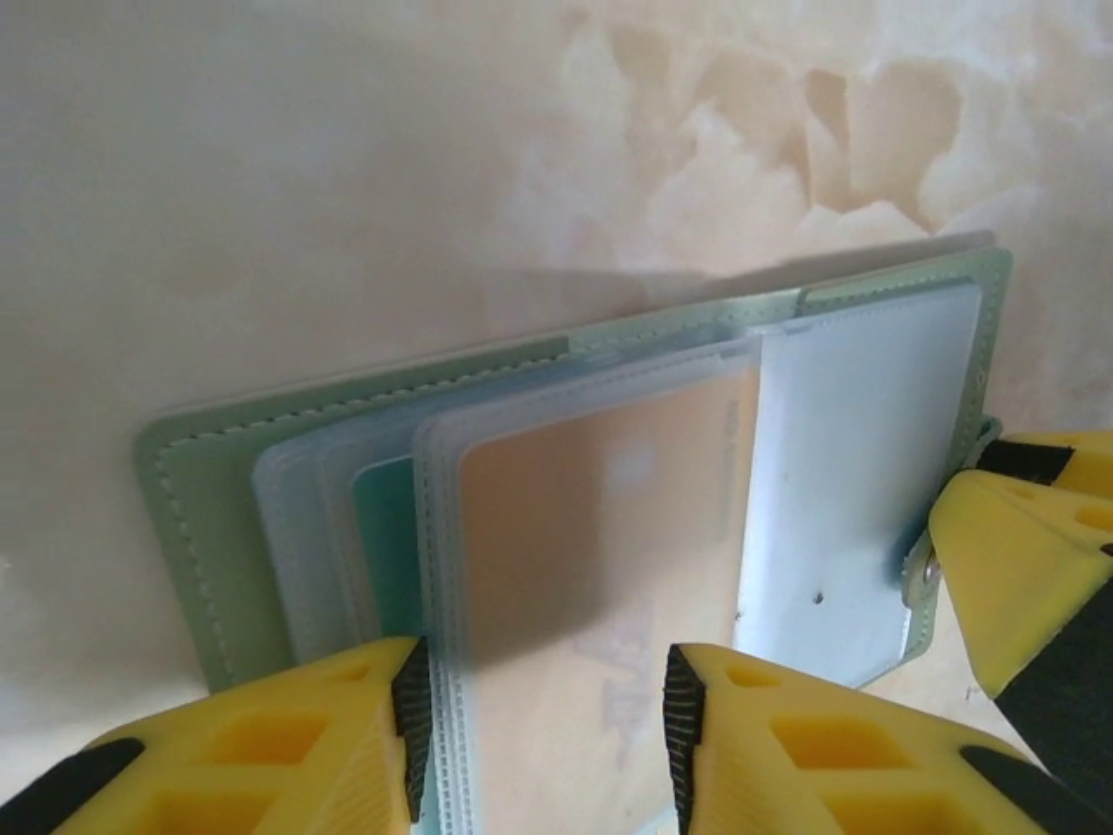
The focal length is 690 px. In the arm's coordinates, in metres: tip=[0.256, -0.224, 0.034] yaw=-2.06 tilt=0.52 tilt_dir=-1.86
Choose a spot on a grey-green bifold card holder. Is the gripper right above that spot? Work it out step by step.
Grey-green bifold card holder: pixel (195, 456)
Going straight down, the gripper lands at: (513, 627)
Error right in the picture ≈ -0.038 m
Error up in the picture ≈ 0.032 m
Picture right, in the arm's axes = (cos(yaw), sin(yaw)) = (cos(-2.06), sin(-2.06)) = (-0.470, -0.883)
Picture up, in the arm's axes = (-sin(yaw), cos(yaw)) = (0.883, -0.470)
Move = error right · picture right + error up · picture up = -0.038 · (-0.470, -0.883) + 0.032 · (0.883, -0.470) = (0.046, 0.019) m
New position = tip + move = (0.256, -0.224) + (0.046, 0.019) = (0.302, -0.205) m
Distance to move = √(0.046² + 0.019²) = 0.050 m
Lined up (within 0.02 m)? 0.050 ≥ 0.02, so no
